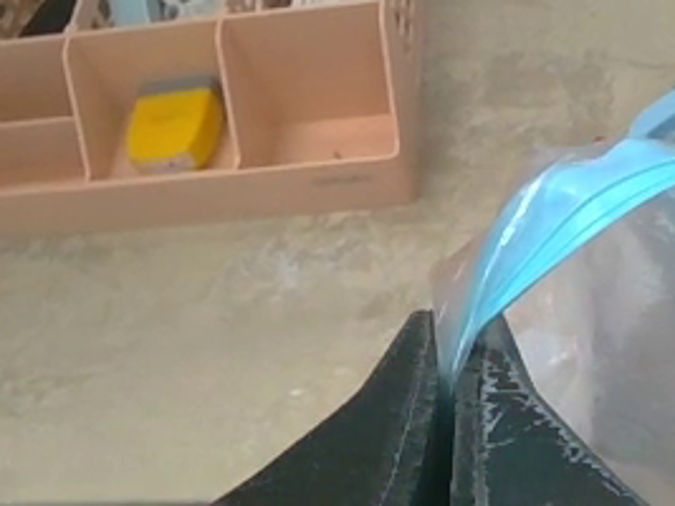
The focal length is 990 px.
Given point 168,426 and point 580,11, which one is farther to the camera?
point 580,11

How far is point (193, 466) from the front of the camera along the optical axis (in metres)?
0.475

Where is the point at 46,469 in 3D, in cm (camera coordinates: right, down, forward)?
(-13.2, 9.9, 49.6)

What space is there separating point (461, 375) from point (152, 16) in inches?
18.84

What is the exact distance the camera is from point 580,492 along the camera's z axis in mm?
80

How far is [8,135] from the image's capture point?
1.768ft

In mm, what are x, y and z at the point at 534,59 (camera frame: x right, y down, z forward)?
(112, -110, 544)

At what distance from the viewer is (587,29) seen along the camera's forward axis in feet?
1.789

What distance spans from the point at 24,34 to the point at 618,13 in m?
0.333

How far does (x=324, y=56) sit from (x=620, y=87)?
0.161m

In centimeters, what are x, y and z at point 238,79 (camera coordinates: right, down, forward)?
(-4.8, -8.8, 50.7)

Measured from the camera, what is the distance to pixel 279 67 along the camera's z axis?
521mm

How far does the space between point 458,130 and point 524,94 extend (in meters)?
0.042

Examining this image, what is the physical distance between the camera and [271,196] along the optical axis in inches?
20.43

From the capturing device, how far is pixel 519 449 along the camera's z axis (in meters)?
0.091

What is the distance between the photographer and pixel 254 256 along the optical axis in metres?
0.527

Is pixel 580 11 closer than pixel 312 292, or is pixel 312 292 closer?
pixel 312 292

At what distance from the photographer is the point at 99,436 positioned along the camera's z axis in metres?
0.498

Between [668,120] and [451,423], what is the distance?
13.06 inches

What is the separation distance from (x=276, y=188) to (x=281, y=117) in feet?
0.199
